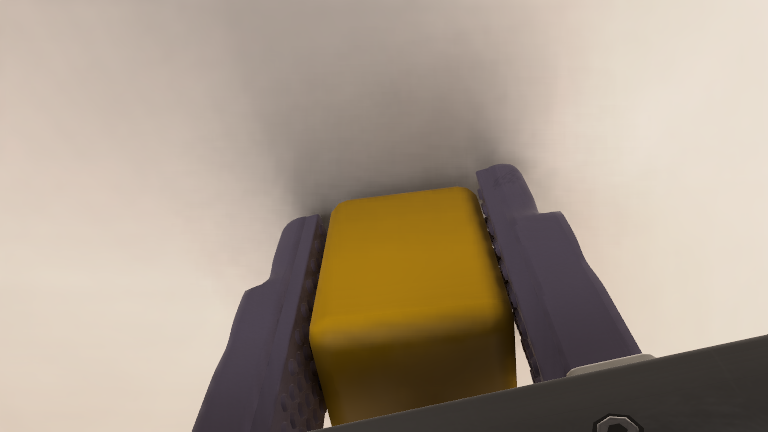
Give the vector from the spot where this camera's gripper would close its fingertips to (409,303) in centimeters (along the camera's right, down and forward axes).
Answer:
(-0.1, 1.4, -4.9)

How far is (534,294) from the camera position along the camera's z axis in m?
0.097

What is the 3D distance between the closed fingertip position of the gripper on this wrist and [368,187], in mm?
15

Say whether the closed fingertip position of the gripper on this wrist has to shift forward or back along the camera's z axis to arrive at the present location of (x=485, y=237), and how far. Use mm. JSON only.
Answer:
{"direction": "back", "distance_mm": 30}

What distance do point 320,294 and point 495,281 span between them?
0.034 meters

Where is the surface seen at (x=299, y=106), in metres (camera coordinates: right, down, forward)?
(-0.022, -0.028, 0.147)

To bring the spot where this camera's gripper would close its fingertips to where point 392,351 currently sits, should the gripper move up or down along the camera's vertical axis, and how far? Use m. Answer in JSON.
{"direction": "down", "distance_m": 0.022}

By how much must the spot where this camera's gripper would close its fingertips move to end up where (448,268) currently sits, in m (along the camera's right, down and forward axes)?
(0.007, 0.008, -0.041)

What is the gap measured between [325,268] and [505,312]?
39 mm

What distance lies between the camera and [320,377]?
10.8cm

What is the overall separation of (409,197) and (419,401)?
2.04 inches

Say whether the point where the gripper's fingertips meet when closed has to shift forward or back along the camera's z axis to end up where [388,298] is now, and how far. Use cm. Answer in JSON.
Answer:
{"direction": "back", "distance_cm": 4.7}

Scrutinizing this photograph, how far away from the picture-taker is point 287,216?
163 mm

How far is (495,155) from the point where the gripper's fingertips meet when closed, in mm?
30

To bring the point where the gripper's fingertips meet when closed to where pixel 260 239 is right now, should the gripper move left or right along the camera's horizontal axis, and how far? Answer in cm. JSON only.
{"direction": "left", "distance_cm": 4.2}

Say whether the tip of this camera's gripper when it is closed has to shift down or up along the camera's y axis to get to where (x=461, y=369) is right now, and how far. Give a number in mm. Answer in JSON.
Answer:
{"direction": "down", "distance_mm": 26}

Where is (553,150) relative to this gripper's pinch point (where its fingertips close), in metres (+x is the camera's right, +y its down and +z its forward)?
(0.039, -0.020, 0.000)

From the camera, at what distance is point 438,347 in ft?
0.333

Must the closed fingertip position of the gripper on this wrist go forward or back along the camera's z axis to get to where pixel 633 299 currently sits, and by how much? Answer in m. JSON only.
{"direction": "forward", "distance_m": 0.024}

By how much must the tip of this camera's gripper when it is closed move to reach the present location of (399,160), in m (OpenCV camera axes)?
(-0.002, -0.017, 0.002)
